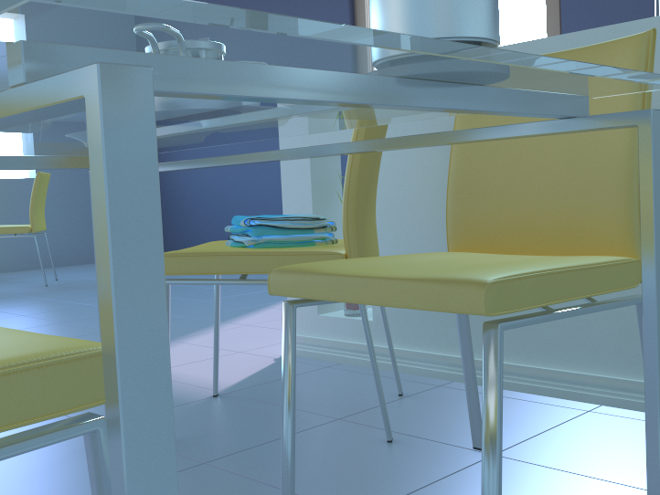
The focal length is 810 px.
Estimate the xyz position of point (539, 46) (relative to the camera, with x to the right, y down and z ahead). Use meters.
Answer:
(0.46, -0.45, 1.80)

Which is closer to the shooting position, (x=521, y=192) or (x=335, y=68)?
(x=335, y=68)

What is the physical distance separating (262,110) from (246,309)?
2.66 m

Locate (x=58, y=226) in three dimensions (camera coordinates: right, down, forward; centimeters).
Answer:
(-216, -16, 641)

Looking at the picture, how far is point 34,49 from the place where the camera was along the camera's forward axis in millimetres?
457

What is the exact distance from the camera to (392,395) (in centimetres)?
191

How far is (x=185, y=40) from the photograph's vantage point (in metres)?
0.48

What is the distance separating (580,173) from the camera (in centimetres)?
123

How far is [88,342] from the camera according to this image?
602mm

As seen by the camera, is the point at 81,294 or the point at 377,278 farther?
the point at 81,294

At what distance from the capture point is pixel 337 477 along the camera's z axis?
1.38 metres

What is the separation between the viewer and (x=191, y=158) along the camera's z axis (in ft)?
21.2

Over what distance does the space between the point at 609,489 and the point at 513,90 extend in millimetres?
752

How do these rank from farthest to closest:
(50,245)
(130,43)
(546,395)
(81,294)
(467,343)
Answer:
(50,245) → (81,294) → (546,395) → (467,343) → (130,43)

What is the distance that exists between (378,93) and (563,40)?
1226mm

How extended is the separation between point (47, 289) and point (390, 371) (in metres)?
3.12

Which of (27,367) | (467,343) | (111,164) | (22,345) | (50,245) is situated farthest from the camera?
(50,245)

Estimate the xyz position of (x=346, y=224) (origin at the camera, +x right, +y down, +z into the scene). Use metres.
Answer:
(0.03, -0.04, 1.54)

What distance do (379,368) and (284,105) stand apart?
56.5 inches

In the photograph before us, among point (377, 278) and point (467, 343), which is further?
point (467, 343)

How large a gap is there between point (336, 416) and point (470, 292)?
92 centimetres

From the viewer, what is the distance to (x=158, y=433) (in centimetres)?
42

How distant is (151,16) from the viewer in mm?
414
